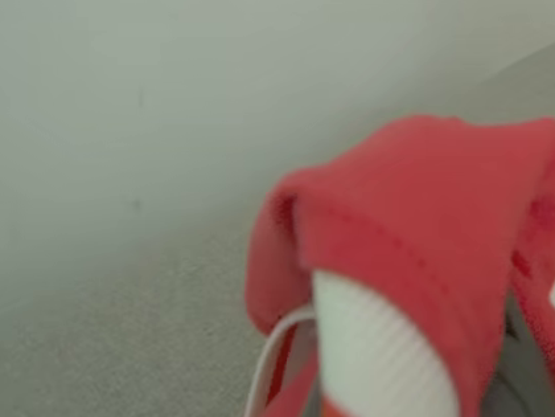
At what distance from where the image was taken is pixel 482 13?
27.71 inches

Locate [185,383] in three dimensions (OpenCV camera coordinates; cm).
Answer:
(-4.0, 7.8, 31.7)

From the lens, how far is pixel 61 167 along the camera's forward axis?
53.0cm

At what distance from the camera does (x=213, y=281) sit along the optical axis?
371mm

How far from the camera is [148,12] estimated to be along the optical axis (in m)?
0.498

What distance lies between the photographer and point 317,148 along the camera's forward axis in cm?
66.6

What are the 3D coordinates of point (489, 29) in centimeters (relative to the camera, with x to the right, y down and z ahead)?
(24.4, -20.8, 72.5)

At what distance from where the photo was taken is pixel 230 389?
307 mm

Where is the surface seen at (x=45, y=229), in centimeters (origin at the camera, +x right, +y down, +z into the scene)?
(-17.5, 1.5, 55.1)

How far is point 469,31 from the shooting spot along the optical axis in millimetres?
708

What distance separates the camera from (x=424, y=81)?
70.9 cm

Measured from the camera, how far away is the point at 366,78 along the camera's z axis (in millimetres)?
656
